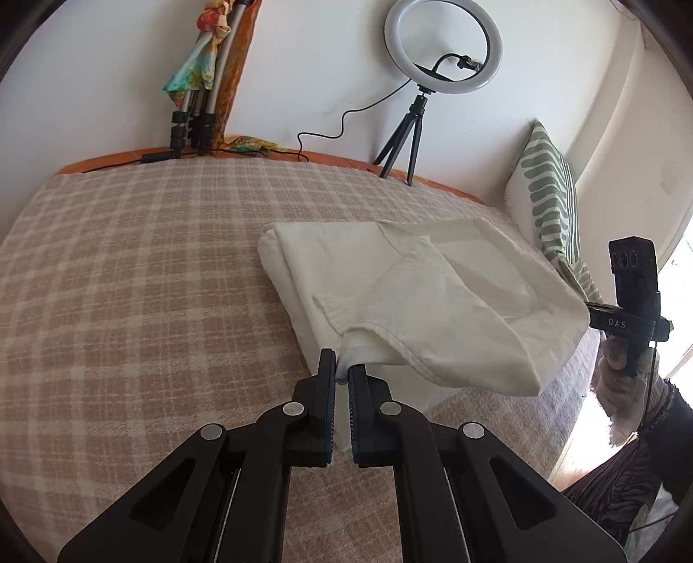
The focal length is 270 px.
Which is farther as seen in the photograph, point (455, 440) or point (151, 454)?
point (151, 454)

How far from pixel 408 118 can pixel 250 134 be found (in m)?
0.31

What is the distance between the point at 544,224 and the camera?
69.5 centimetres

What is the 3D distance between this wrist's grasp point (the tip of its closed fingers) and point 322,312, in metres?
0.03

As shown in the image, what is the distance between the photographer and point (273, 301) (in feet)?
0.67

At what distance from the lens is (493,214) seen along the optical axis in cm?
71.1

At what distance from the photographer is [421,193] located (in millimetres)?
525

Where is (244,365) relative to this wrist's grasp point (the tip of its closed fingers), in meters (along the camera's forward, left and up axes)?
(0.029, 0.063, -0.015)

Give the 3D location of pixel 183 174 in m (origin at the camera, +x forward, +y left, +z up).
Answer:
(0.295, 0.217, 0.156)

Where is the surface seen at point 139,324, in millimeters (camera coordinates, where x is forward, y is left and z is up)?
(147, 143, -26)

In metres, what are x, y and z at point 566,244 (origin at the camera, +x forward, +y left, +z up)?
(0.713, -0.837, 0.160)

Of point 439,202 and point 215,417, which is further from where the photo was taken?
point 439,202

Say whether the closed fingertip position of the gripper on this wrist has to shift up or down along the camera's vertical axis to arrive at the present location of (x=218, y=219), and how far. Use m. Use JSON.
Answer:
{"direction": "up", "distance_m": 0.107}

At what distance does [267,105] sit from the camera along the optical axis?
15.24 inches

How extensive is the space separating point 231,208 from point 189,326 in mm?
161

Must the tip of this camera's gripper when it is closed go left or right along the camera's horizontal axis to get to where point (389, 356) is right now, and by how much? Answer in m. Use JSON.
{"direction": "right", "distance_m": 0.020}

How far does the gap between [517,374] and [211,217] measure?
0.949 feet

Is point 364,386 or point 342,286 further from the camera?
point 342,286

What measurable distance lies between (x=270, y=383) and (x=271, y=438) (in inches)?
3.97

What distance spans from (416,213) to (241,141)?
0.34m

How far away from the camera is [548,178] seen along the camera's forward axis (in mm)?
655

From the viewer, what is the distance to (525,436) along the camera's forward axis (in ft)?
0.58

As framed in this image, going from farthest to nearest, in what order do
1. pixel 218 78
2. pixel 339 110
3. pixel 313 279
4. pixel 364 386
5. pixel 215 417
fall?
pixel 339 110 → pixel 218 78 → pixel 313 279 → pixel 215 417 → pixel 364 386

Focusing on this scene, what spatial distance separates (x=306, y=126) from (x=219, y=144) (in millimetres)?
177

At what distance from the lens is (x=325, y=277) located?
17.5 centimetres

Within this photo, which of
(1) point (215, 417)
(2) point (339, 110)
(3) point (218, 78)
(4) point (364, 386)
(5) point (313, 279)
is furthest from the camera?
(2) point (339, 110)

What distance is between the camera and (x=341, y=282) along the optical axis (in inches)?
6.91
